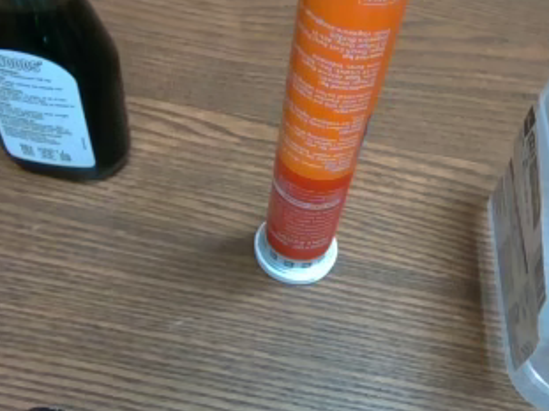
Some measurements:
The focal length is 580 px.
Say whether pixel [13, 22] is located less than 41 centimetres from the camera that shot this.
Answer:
Yes.
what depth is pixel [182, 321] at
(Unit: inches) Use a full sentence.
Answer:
From the viewpoint of this photo, pixel [182, 321] is 8.7 inches away.
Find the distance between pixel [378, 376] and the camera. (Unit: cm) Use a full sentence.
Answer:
Measured from the camera, pixel [378, 376] is 21.2 centimetres away.
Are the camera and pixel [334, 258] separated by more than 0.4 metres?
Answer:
No.
